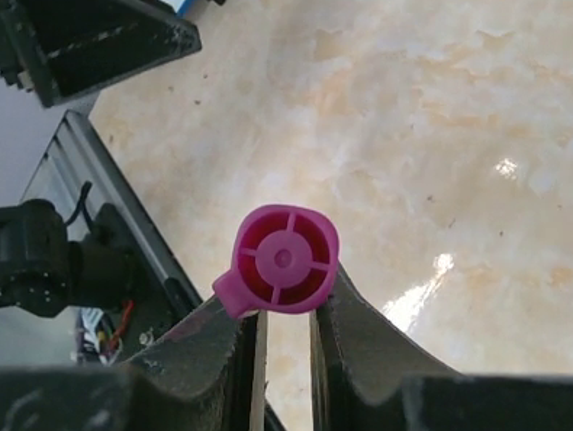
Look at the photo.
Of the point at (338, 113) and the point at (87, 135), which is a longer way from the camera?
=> the point at (87, 135)
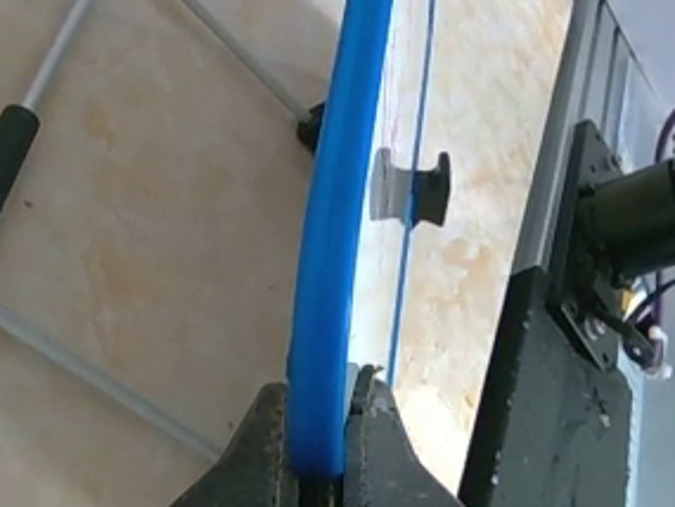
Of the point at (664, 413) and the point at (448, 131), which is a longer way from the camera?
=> the point at (664, 413)
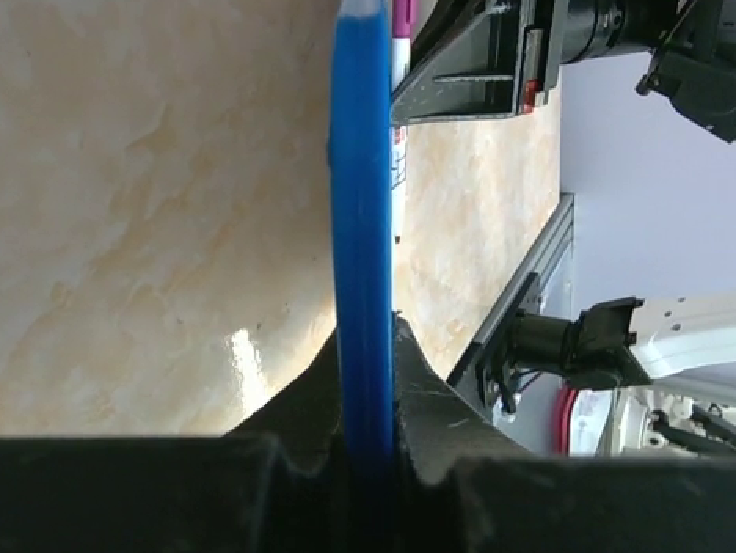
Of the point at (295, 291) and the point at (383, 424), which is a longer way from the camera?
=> the point at (295, 291)
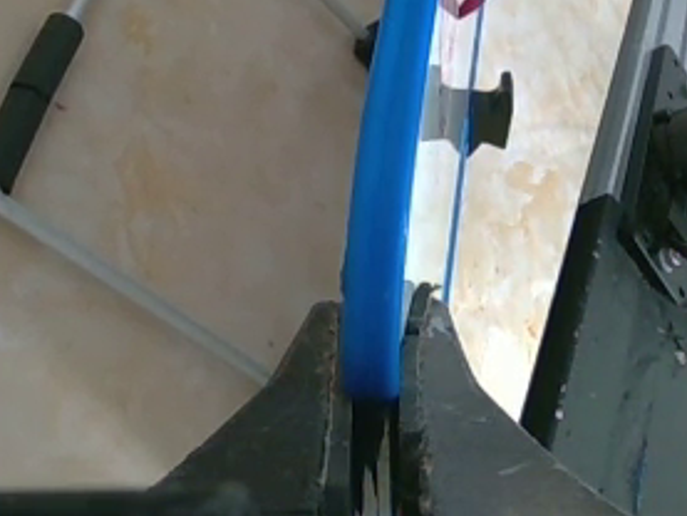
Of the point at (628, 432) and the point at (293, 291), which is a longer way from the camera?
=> the point at (628, 432)
